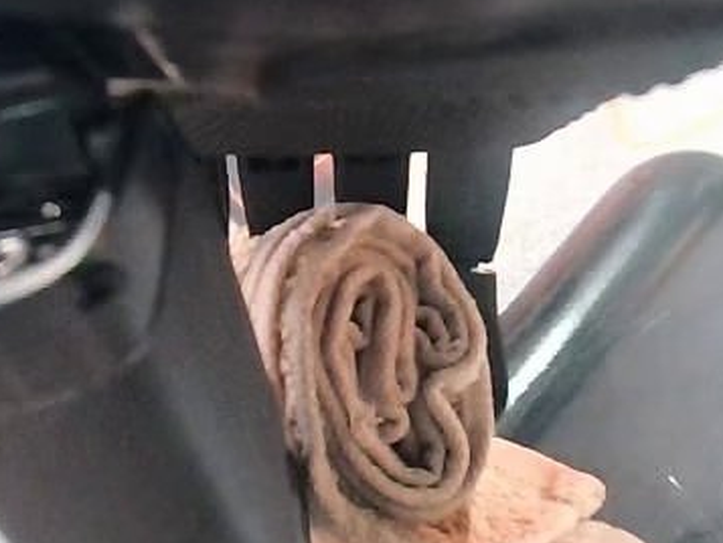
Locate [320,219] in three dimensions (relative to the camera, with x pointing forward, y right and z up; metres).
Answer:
(0.099, -0.007, 0.008)

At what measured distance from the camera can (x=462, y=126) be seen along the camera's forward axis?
0.068 meters

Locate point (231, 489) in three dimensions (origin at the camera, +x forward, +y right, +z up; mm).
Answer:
(79, -17, -29)

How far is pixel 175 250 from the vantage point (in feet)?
0.216

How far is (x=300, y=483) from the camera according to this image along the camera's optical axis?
9.6 cm

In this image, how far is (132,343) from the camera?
61 millimetres

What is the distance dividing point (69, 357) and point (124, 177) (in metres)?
0.019

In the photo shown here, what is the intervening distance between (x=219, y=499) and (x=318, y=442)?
0.070ft

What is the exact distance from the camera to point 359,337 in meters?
0.098

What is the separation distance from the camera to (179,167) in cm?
6.7

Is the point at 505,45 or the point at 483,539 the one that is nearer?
the point at 505,45

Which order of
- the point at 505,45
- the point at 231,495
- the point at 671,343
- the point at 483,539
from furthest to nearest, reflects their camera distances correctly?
1. the point at 671,343
2. the point at 483,539
3. the point at 231,495
4. the point at 505,45

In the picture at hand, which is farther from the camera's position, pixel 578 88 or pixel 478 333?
pixel 478 333

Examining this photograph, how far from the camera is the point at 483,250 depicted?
118mm

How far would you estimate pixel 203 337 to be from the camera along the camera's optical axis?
0.071 meters

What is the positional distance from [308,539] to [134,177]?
0.221 feet

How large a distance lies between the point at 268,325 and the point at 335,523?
36 millimetres

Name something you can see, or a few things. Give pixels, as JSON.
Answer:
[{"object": "rolled cloth", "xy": [387, 365]}]
